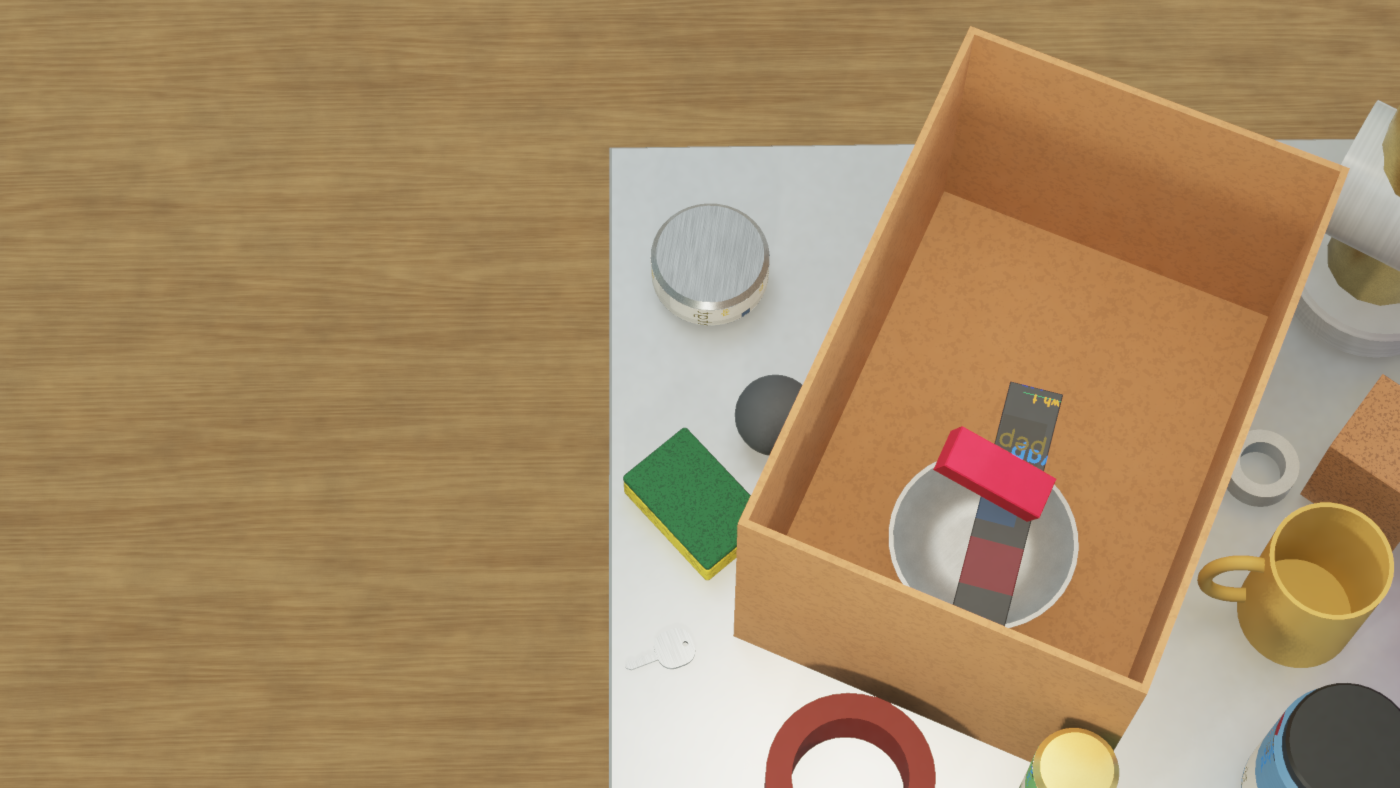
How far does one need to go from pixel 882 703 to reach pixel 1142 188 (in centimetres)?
39.8

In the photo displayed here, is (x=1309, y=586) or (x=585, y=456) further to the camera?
(x=585, y=456)

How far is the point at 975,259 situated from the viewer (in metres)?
1.785

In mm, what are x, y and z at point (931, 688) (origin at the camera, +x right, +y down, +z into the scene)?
(150, 191, 1591)

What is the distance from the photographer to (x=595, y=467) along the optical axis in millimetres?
2479

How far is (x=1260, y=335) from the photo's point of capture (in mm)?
1761

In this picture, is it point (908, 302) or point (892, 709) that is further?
point (908, 302)

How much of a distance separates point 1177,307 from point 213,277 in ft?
3.823

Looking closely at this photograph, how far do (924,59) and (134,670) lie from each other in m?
1.051

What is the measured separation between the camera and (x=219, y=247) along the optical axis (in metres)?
2.578

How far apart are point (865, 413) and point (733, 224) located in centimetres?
16.6

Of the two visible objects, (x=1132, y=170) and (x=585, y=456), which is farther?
(x=585, y=456)

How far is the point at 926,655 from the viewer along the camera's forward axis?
1538 millimetres

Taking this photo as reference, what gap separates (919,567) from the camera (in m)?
1.681

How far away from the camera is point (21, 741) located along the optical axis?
2367 millimetres

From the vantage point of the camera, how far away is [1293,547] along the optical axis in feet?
5.479

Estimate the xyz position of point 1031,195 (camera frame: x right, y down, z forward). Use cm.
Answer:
(23.7, -14.2, 175.9)
